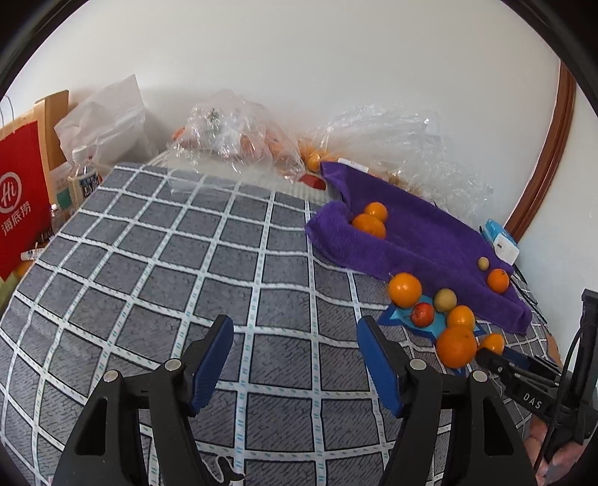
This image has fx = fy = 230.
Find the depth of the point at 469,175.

37.6 centimeters.

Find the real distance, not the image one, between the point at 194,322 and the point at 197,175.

18.3 centimeters.

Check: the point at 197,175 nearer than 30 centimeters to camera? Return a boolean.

True

